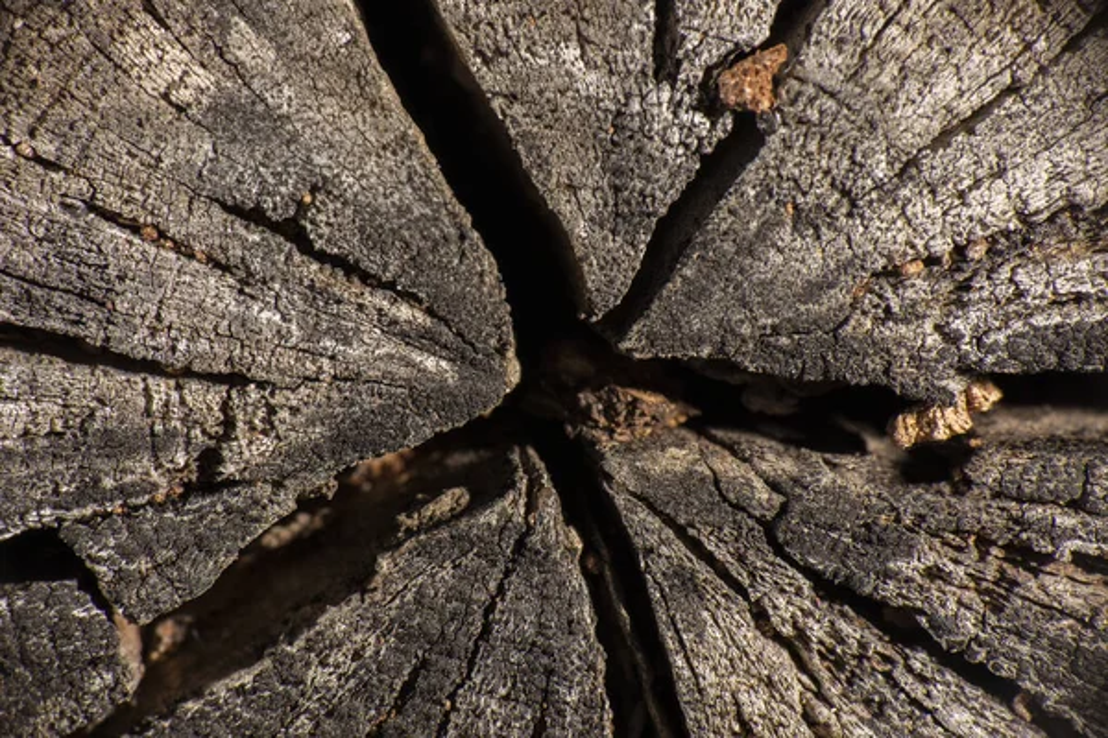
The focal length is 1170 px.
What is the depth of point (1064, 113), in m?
0.14
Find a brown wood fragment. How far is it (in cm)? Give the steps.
Location: (944, 417)
Edges: (892, 440), (999, 392)
Span in the image = √((999 − 892)² + (440 − 392)²) = 117 px
Actual span ≈ 1.5 cm
Depth = focal length × actual span / span in the image = 1170 × 1.5 / 117 = 15.0 cm
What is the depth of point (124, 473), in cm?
13.0
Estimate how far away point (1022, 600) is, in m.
0.14
